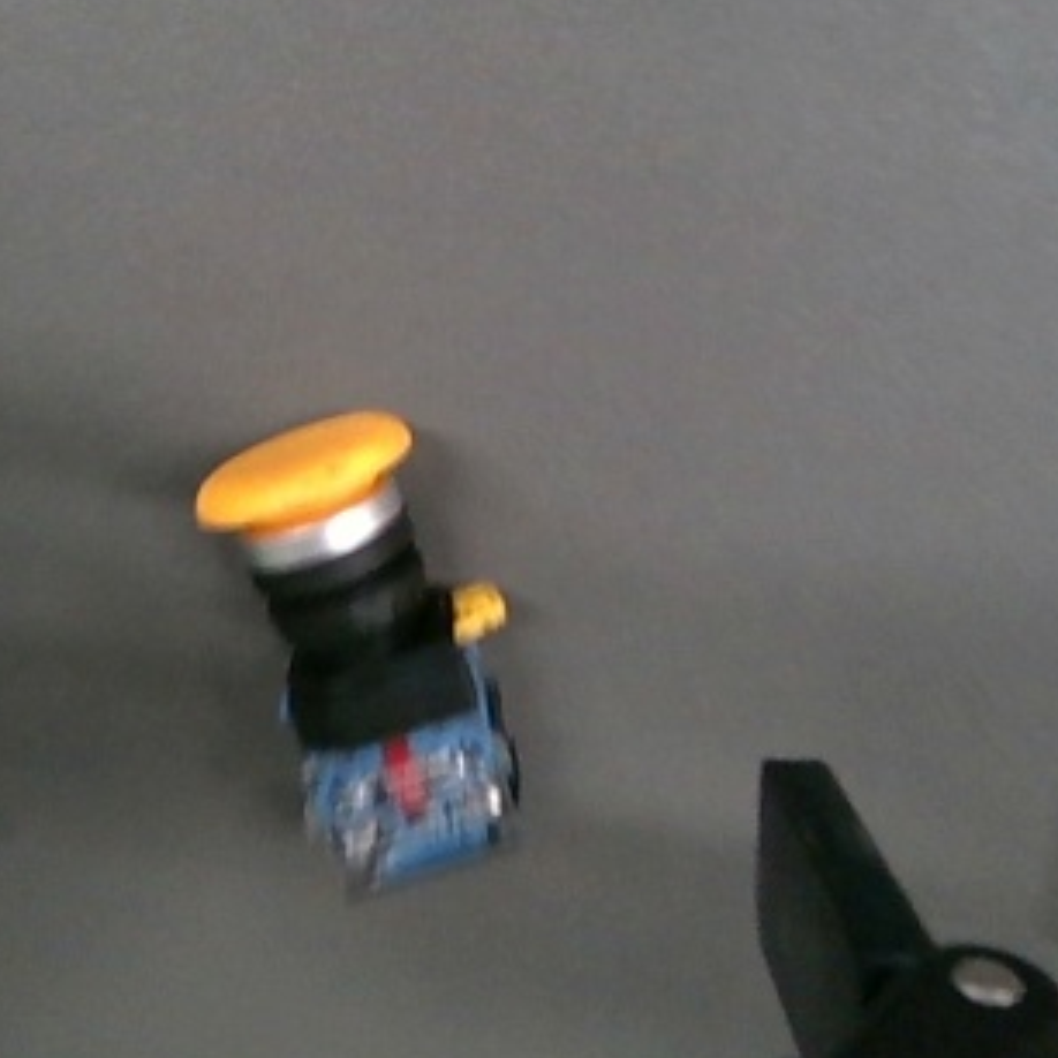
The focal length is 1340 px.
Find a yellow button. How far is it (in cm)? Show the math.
Pixel: (323, 468)
Edge pixels: (197, 518), (409, 433)
Span in pixels = √((409 - 197)² + (518 - 433)²) = 228 px
Actual span ≈ 3.9 cm
Depth = focal length × actual span / span in pixels = 1340 × 3.9 / 228 = 22.9 cm
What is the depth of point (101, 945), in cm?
25.7
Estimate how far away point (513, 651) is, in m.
0.25
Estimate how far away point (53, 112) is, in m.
0.24
